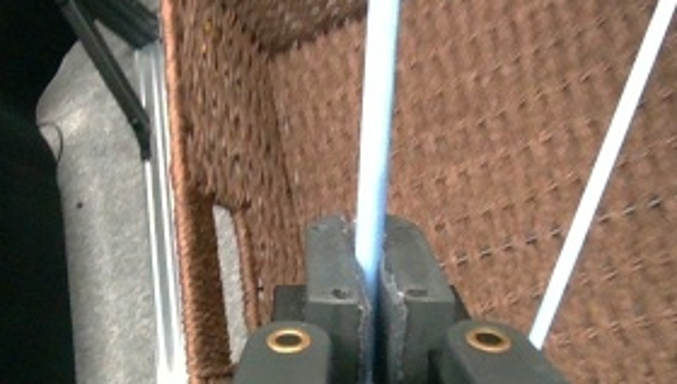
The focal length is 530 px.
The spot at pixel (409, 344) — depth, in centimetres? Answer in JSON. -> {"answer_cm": 7.8}
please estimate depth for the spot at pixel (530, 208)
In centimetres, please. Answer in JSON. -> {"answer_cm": 28.0}
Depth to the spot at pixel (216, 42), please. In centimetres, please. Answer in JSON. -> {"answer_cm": 29.6}
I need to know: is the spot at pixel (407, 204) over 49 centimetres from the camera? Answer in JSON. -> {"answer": false}
